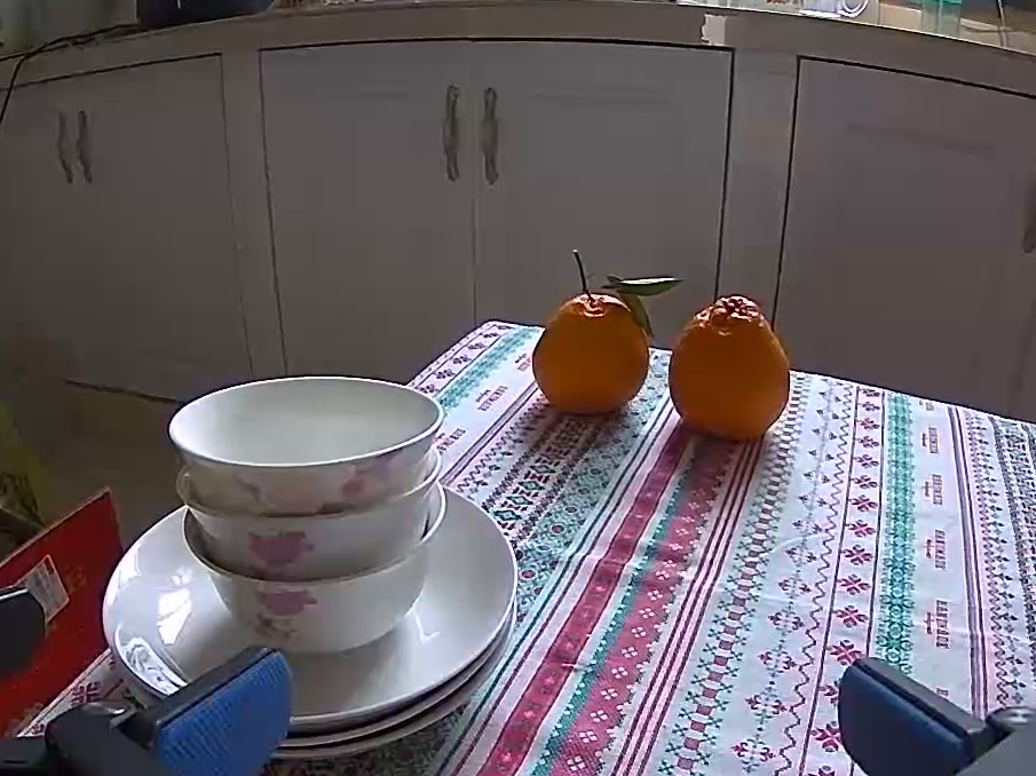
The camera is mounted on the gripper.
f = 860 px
* **the orange fruit at (726, 377) physical width:** 80 mm
* **the orange fruit at (726, 377) observed depth:** 529 mm
* **sensor-to-bowl at (339, 615) distance:** 309 mm
* **the bowl at (339, 615) to the top plate at (167, 625) dist:** 98 mm
